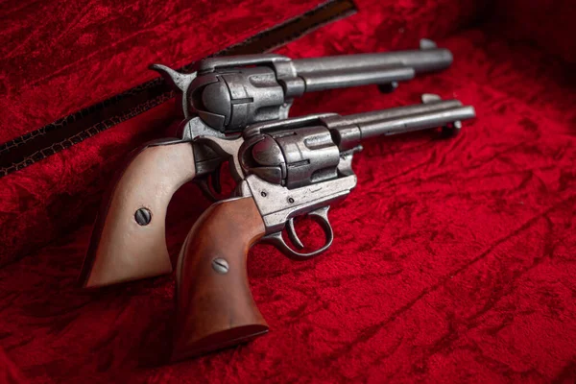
How broad is the revolver barrel at (x=371, y=66) in mm? Leave out the unit.

21

Is the width of the brown wooden grip at (x=218, y=281) above 70 millimeters?

nope

Let me know the length of the brown wooden grip at (x=218, y=281). Report lengths in mm. Leave out the unit.

90

